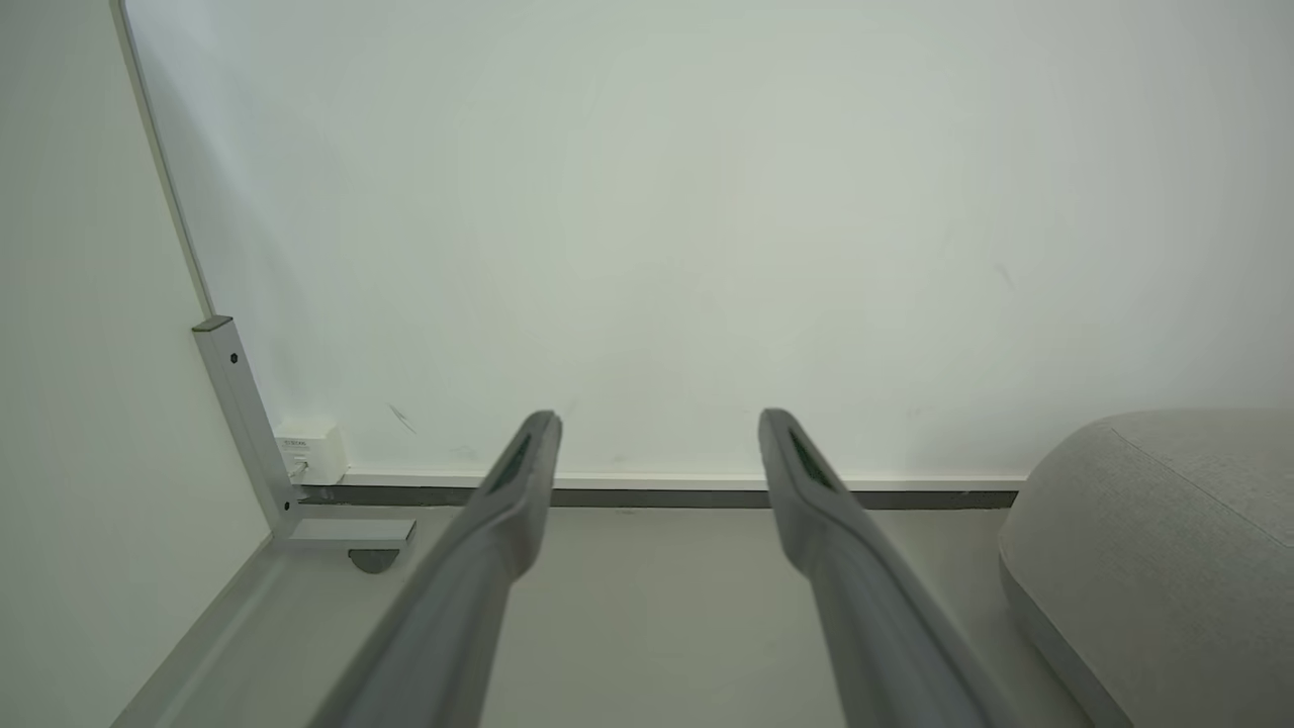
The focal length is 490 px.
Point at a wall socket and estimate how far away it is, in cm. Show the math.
Location: (307, 438)
Edge pixels: (311, 420), (311, 484)
Size in pixels = 484 - 420 = 64 px
True size ≈ 10.0 cm
Distance from the camera = focal length · true size / size in pixels = 490 · 10.0 / 64 = 76.6 cm
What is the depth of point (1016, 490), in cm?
84.7
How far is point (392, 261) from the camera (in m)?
0.65
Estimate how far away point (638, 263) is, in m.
0.66
